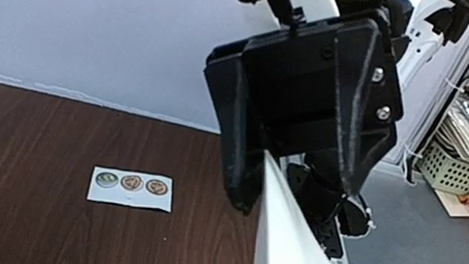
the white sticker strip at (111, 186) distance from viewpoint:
20.8 inches
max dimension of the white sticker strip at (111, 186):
4.5 inches
